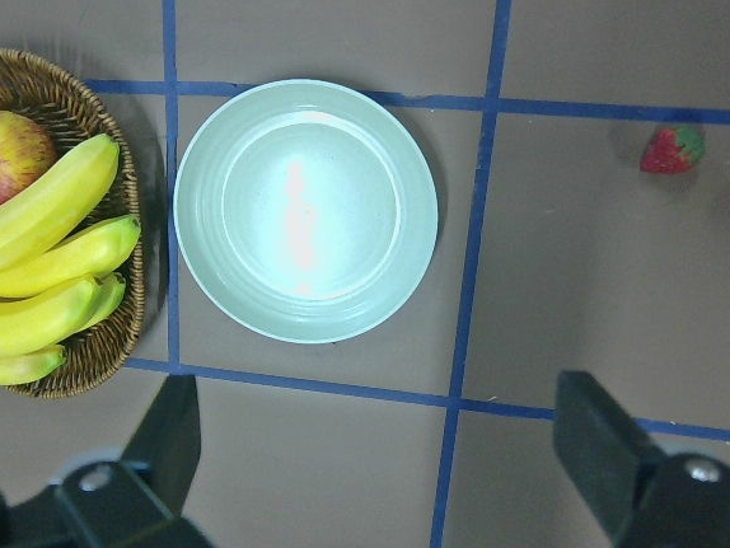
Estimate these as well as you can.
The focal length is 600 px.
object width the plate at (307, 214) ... 19.4 cm.
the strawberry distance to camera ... 38.1 cm.
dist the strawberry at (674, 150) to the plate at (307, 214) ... 25.2 cm.
